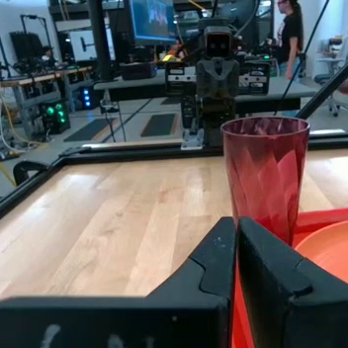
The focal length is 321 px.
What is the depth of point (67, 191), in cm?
63.1
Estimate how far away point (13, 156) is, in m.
4.16
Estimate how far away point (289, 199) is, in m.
0.32
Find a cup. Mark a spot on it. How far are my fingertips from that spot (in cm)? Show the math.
Where the fingertips would meet: at (237, 237), depth ≈ 11.0 cm
Cup: at (264, 172), depth ≈ 29.9 cm
Forward = object depth - fingertip depth = 29.9 - 11.0 = 18.9 cm
Right of the fingertips ≈ 4.3 cm
Down from the fingertips ≈ -2.7 cm
Straight-line distance = √(forward² + right² + down²) = √(18.9² + 4.3² + (-2.7)²) = 19.6 cm
